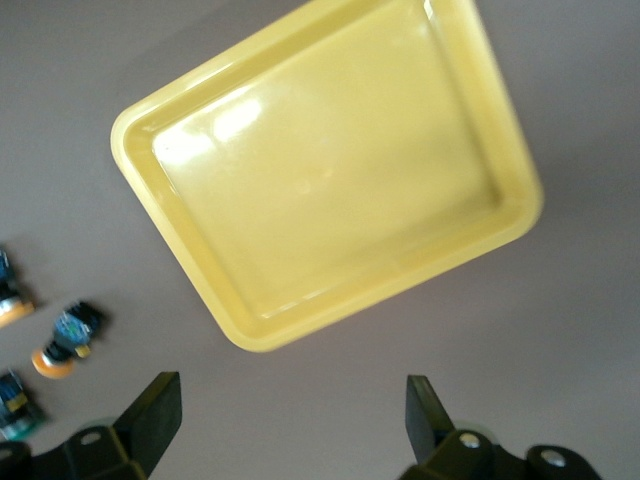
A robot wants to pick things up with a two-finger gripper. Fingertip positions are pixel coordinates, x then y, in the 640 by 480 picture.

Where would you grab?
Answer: [[43, 322], [106, 361]]

